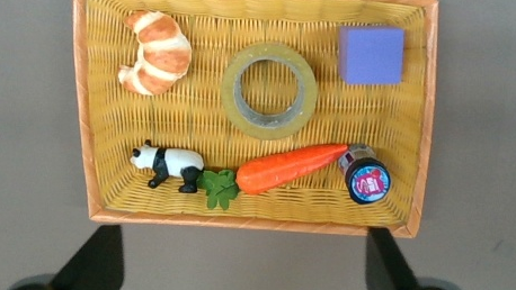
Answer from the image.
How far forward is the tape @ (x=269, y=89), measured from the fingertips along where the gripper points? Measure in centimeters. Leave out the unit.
39.1
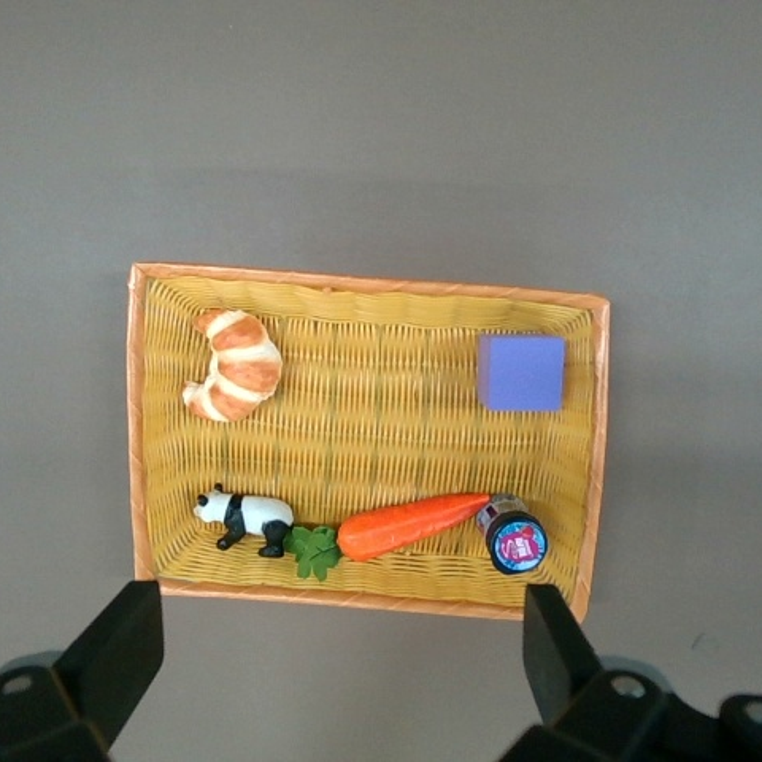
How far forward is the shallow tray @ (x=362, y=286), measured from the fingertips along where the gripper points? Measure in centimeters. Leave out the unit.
35.2
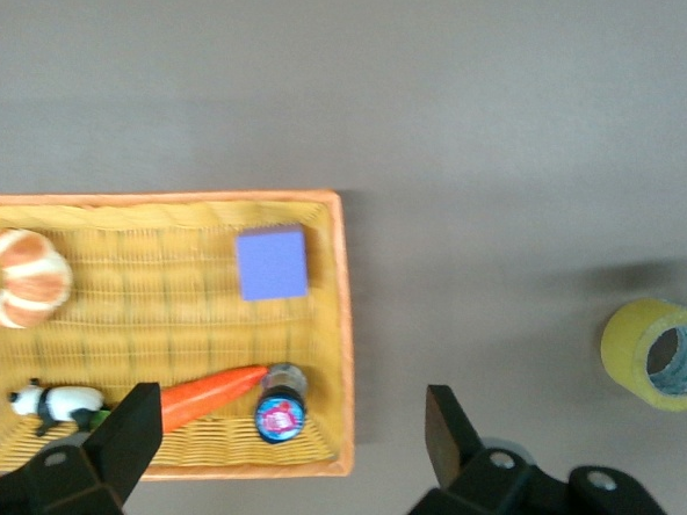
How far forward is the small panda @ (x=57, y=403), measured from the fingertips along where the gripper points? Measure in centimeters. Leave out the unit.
28.2
